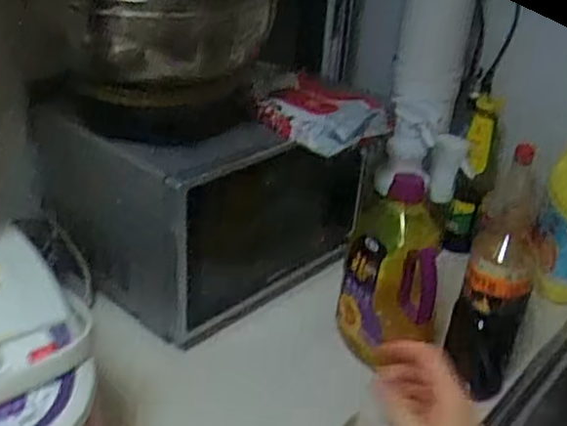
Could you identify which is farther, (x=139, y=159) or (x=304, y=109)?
(x=304, y=109)

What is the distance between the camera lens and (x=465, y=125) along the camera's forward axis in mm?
1131

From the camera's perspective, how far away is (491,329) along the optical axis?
0.870m

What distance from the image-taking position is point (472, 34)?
1.063 meters

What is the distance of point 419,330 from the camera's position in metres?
0.944

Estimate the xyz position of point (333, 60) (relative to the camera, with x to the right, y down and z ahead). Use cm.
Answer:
(7.7, -23.6, 104.7)

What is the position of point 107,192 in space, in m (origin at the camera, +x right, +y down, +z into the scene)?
(-0.257, -0.029, 0.980)

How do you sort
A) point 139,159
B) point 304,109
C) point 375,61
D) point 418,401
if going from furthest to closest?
point 375,61
point 304,109
point 139,159
point 418,401

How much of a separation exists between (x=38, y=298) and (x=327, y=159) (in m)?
0.460

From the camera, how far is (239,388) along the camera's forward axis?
3.360 ft

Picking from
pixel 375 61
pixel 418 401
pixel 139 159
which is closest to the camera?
pixel 418 401

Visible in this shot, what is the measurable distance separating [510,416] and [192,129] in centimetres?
58.7

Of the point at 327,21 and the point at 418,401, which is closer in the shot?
the point at 418,401

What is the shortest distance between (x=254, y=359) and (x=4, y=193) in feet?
1.476

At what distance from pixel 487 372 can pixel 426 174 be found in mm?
350

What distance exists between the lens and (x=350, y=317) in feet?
3.090

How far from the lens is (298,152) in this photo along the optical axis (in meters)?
0.904

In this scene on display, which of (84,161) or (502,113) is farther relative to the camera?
(502,113)

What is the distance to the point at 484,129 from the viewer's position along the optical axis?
1152 mm

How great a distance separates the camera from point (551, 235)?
1056mm

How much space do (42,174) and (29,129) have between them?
0.331ft

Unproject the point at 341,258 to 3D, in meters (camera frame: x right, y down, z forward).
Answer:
(0.096, 0.076, 1.130)

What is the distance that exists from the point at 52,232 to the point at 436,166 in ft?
2.064
